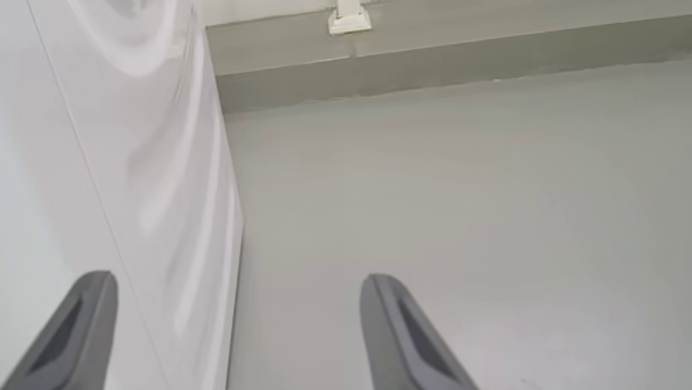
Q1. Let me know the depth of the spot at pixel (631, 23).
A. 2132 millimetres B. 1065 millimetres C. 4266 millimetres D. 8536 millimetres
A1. B. 1065 millimetres

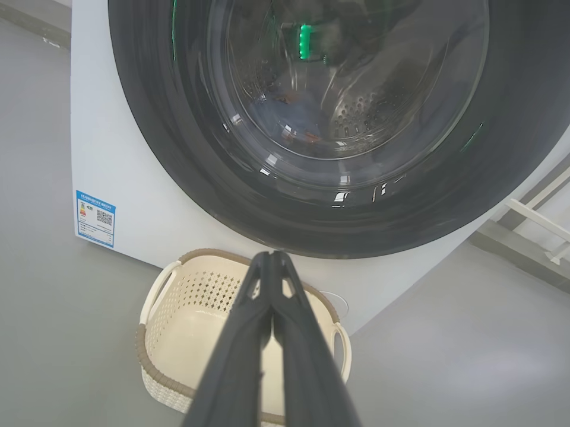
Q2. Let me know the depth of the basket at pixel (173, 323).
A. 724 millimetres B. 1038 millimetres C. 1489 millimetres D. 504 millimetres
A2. D. 504 millimetres

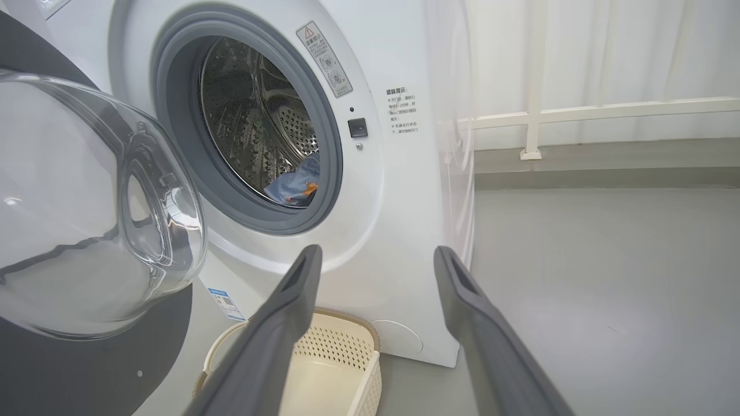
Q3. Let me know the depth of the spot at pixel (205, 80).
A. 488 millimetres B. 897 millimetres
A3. A. 488 millimetres

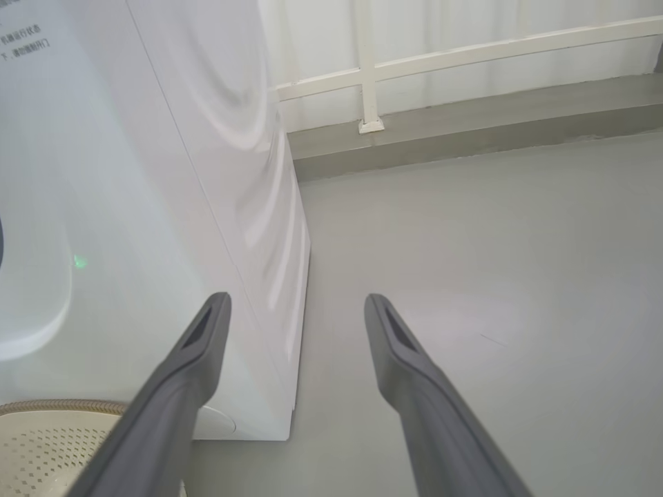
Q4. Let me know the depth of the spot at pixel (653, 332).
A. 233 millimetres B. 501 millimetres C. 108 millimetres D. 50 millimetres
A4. B. 501 millimetres

